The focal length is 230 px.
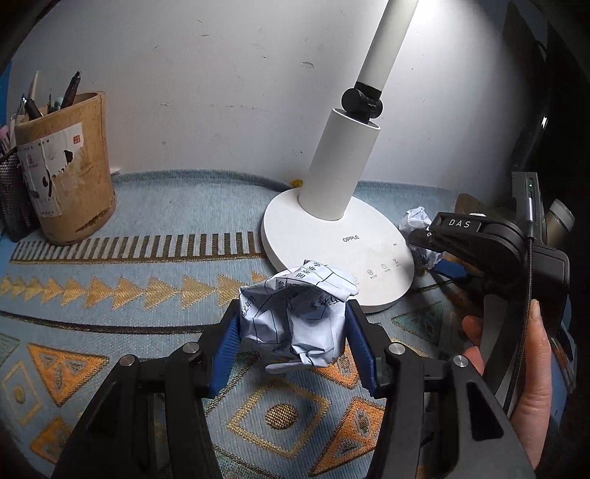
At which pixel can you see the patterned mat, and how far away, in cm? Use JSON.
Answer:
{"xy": [111, 295], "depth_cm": 12.2}

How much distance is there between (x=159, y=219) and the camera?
7.30 inches

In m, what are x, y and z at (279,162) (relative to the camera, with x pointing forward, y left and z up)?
(0.249, 0.014, 0.096)

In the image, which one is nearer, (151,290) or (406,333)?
(151,290)

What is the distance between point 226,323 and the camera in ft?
0.309

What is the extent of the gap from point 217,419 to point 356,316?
95mm

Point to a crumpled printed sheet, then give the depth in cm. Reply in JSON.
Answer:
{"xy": [295, 313], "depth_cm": 9.5}

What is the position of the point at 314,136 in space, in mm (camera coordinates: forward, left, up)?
(235, -26, 124)

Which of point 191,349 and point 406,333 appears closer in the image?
point 191,349

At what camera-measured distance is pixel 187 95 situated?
16.5cm

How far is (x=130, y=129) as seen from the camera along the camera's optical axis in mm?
166

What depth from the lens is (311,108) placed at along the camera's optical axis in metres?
0.209

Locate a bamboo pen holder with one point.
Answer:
[70,169]

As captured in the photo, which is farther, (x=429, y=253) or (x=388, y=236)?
(x=388, y=236)

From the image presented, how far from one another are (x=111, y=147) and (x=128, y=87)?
0.069m

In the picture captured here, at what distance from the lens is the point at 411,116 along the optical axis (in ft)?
0.778

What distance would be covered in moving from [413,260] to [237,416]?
220 mm

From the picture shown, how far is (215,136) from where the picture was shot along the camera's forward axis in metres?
0.206

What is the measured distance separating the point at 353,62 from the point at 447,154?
242mm

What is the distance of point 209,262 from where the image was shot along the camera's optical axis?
169 millimetres
